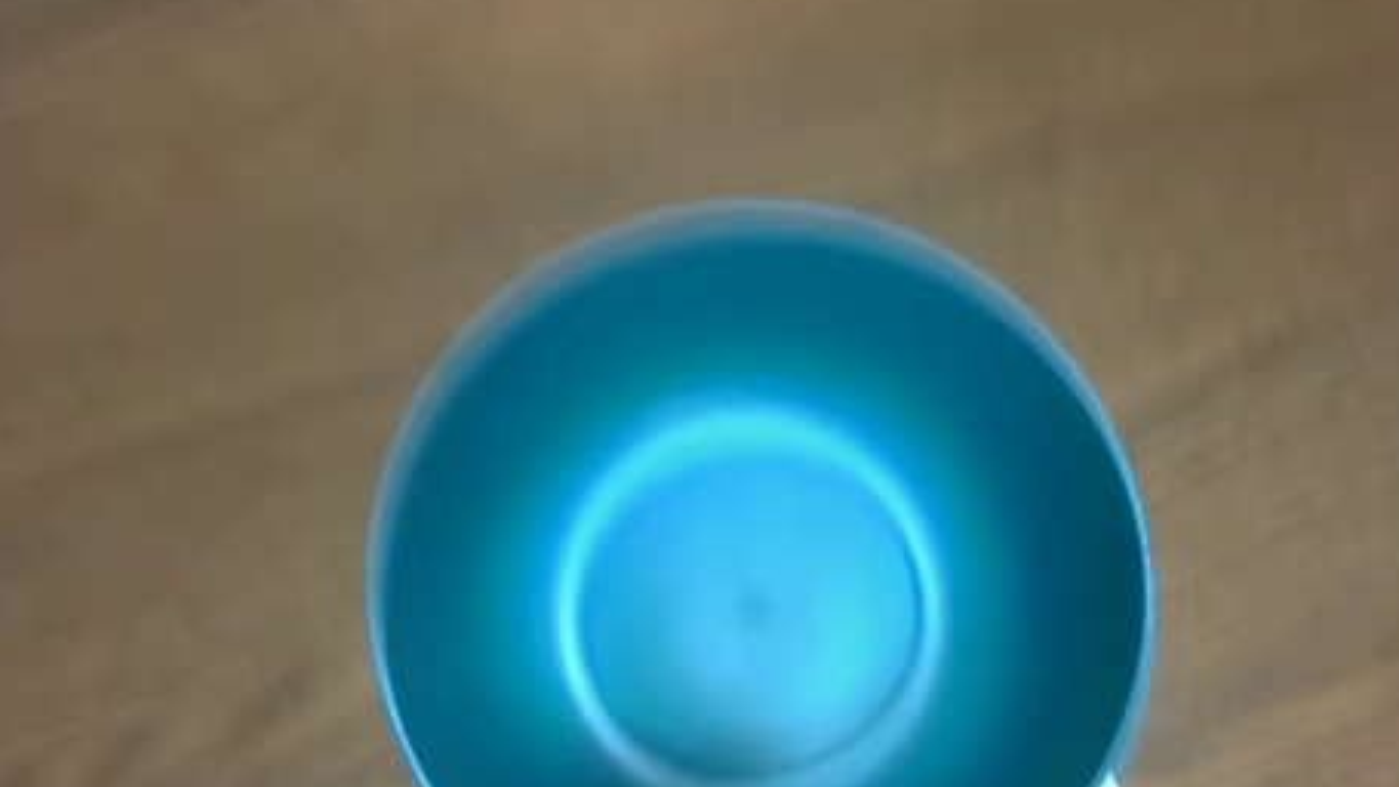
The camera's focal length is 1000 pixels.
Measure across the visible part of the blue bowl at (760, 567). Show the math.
True size ≈ 16.6 cm
Edge pixels: (370, 576), (1151, 576)
Size in pixels = 1151 - 370 = 781 px
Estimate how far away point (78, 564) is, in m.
0.309
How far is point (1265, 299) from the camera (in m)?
0.348
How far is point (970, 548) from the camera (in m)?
0.272
